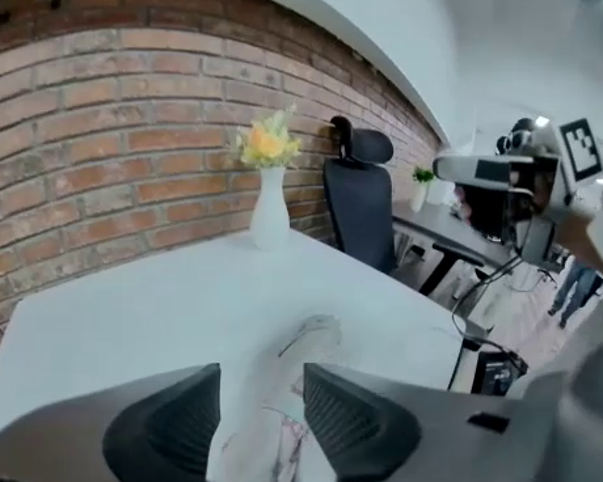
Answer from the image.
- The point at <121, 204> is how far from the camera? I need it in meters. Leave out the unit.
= 0.334
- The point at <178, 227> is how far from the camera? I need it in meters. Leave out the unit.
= 0.456
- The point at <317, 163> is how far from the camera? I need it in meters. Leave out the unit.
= 0.759
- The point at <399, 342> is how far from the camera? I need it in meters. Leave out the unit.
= 0.292
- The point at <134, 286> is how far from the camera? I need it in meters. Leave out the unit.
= 0.310
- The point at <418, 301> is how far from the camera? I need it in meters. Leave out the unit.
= 0.390
